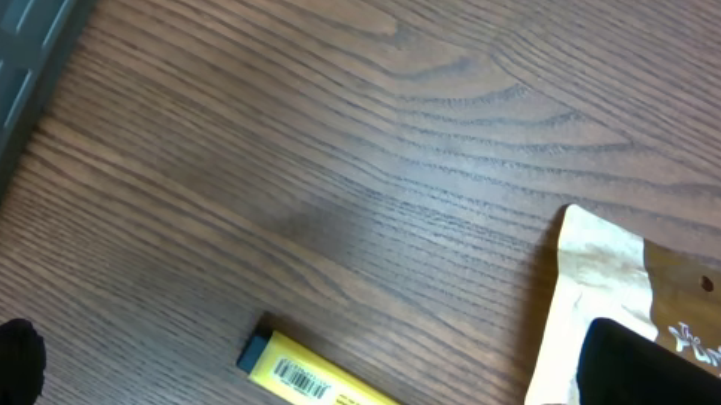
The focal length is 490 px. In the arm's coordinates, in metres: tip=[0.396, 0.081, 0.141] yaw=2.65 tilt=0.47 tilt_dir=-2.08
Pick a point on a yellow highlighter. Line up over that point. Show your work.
Yellow highlighter: pixel (280, 364)
Where the gripper would land: (297, 249)
Error right in the image ≈ -0.007 m
Error up in the image ≈ -0.051 m
Image right, in the arm's axes = (cos(yaw), sin(yaw)) = (cos(2.65), sin(2.65)) = (-0.882, 0.472)
Image up, in the arm's axes = (-sin(yaw), cos(yaw)) = (-0.472, -0.882)
Move = error right * image right + error up * image up = -0.007 * (-0.882, 0.472) + (-0.051) * (-0.472, -0.882) = (0.030, 0.042) m
Target = tip + move = (0.396, 0.081) + (0.030, 0.042) = (0.426, 0.123) m
Distance to move = sqrt(0.030^2 + 0.042^2) = 0.052 m
Lined up to begin with (within 0.02 m)? 0.052 >= 0.02, so no
